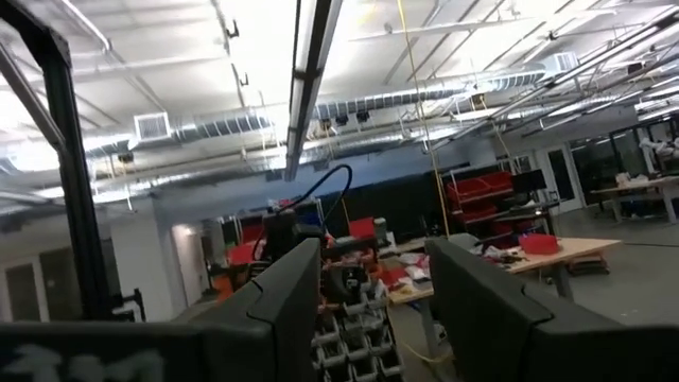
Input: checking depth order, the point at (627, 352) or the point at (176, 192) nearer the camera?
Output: point at (627, 352)
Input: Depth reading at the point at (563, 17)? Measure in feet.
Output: 12.0
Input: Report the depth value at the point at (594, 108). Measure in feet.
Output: 18.2
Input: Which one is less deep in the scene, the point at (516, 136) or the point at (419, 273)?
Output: point at (419, 273)
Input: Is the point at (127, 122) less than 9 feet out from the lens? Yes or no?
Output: No
